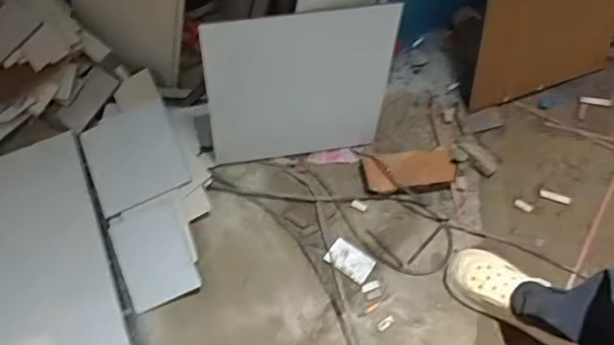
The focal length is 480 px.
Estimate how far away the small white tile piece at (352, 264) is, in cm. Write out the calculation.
Edge pixels: (330, 246), (370, 274)
Real span ≈ 11.0 cm
Span in the image = √((370 − 330)² + (274 − 246)²) = 49 px
Depth = focal length × real span ÷ span in the image = 480 × 11.0 ÷ 49 = 107.8 cm
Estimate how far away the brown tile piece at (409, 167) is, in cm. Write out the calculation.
Edge pixels: (363, 175), (456, 165)
Real span ≈ 22.2 cm
Span in the image = √((456 − 363)² + (175 − 165)²) = 94 px
Depth = focal length × real span ÷ span in the image = 480 × 22.2 ÷ 94 = 113.4 cm
